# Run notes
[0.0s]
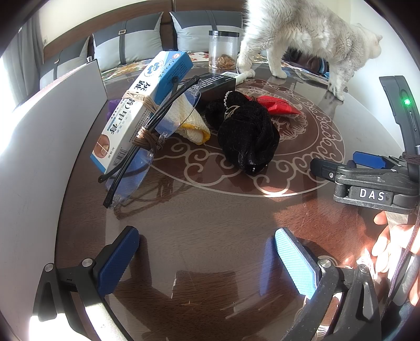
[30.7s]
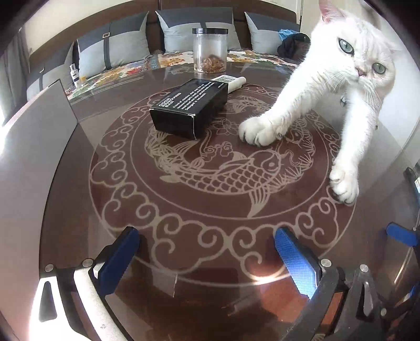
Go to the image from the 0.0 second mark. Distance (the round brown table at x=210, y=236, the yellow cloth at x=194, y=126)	9.4 cm.
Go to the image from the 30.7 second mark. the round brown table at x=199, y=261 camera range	10.3 cm.
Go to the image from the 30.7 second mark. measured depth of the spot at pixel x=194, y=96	16.7 cm.
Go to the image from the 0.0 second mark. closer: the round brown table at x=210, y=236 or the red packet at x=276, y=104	The round brown table.
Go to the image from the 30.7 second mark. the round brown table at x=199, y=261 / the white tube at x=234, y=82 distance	27.7 cm.
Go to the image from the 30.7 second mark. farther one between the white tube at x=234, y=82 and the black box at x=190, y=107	The white tube.
